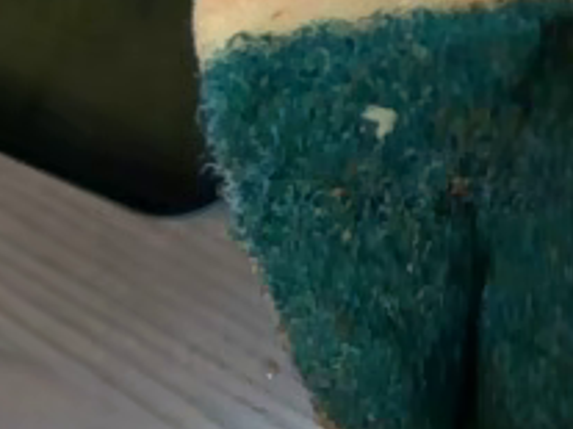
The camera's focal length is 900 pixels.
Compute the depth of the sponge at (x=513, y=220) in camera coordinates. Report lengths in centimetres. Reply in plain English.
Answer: The sponge at (x=513, y=220) has a depth from the camera of 6.7 centimetres.
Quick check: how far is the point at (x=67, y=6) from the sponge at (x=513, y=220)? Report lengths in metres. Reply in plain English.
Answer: The point at (x=67, y=6) and the sponge at (x=513, y=220) sit about 0.275 metres from each other.
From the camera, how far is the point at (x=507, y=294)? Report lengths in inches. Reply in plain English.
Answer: Measured from the camera, the point at (x=507, y=294) is 2.7 inches away.
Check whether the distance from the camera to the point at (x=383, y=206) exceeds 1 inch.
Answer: yep
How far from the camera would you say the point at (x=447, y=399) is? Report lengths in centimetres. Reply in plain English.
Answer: The range from the camera to the point at (x=447, y=399) is 7.1 centimetres.
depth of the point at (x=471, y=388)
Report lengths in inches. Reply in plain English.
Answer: From the lens, the point at (x=471, y=388) is about 2.8 inches away.
